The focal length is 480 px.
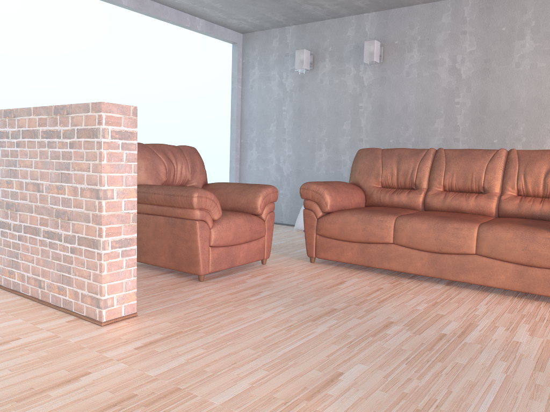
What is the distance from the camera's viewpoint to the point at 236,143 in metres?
6.36

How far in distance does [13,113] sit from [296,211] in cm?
378

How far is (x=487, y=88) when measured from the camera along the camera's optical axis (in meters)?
4.59

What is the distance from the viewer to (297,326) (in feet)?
7.70

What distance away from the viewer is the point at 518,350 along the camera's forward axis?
213 cm

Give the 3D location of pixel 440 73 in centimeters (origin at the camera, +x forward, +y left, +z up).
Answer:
(484, -168, 135)

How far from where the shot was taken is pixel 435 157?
3979 mm

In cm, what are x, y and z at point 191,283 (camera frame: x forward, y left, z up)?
(310, 54, -51)

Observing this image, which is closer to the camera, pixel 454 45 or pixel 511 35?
pixel 511 35

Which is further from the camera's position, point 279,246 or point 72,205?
point 279,246

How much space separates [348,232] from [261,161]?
9.35 feet

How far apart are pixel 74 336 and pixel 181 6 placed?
4.15 meters

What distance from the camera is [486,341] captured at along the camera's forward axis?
2.23 meters

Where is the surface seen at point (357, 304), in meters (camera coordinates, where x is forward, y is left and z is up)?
(2.75, -0.48, -0.57)

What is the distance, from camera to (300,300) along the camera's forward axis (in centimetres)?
279

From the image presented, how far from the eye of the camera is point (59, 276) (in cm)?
247

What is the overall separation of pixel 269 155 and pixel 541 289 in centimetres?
385

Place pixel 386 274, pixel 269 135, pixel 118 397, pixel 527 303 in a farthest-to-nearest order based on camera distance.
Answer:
pixel 269 135
pixel 386 274
pixel 527 303
pixel 118 397

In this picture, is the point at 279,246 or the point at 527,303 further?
the point at 279,246

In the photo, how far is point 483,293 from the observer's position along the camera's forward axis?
3087 mm

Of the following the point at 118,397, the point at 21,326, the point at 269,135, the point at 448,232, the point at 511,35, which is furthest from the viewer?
the point at 269,135

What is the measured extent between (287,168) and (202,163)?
7.02ft

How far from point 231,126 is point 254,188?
2.90m
